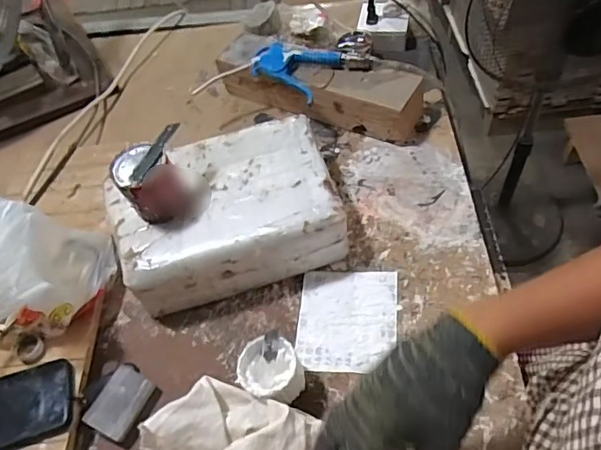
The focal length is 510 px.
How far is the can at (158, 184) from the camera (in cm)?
60.1
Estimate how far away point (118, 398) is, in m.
0.56
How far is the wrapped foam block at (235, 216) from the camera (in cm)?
66.1
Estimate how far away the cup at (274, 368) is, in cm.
54.8
